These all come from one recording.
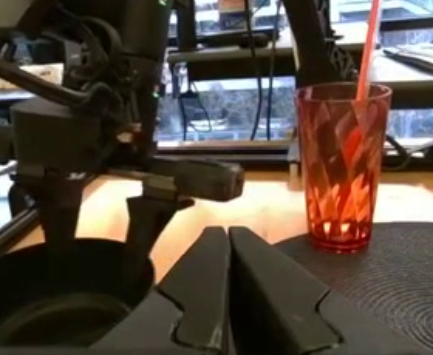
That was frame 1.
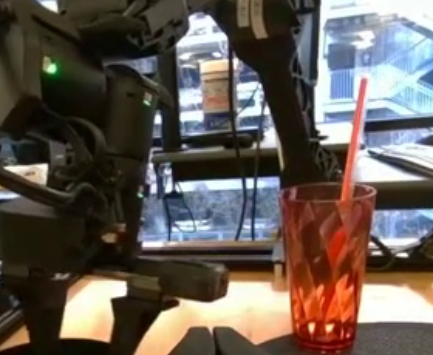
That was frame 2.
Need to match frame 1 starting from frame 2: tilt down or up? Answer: down
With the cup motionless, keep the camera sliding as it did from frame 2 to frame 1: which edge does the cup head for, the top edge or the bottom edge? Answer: the top edge
